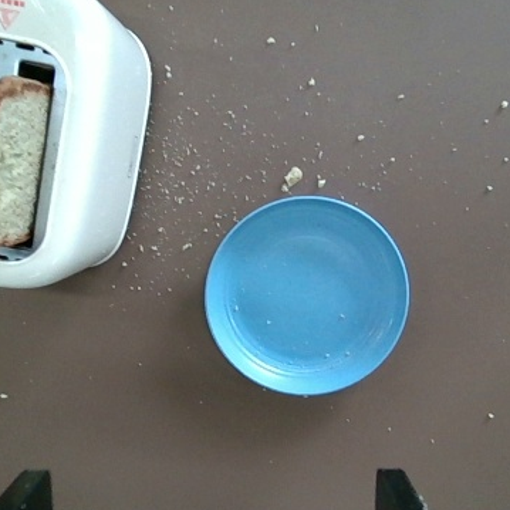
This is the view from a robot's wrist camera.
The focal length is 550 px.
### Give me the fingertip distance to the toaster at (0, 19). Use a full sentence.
Distance from the claw tips to the toaster at (0, 19) is estimated at 34.0cm.

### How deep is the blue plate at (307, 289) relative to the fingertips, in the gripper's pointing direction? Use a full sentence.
Along the tool axis, the blue plate at (307, 289) sits beyond the tool tip by 38.9cm.

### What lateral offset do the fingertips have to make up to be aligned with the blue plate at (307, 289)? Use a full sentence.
The horizontal offset in the image from the tool tip to the blue plate at (307, 289) is 6.7cm right.

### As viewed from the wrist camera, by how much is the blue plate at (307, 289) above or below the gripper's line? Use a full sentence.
The TCP, moving up or down in the tool frame to center on the blue plate at (307, 289), needs to go 1.2cm up.

